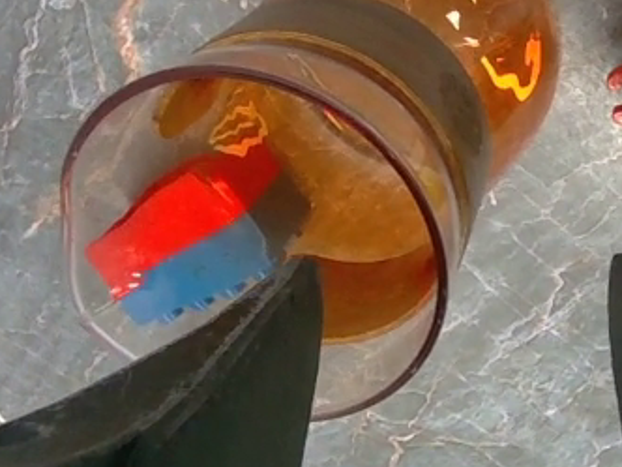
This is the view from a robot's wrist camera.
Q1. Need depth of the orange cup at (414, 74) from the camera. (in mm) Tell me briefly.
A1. Close to 151 mm.

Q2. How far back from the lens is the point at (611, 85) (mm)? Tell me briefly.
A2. Somewhere near 217 mm.

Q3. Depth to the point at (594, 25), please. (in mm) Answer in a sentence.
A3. The point at (594, 25) sits about 227 mm away.

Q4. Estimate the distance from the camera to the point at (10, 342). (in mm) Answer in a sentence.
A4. Its depth is about 379 mm.

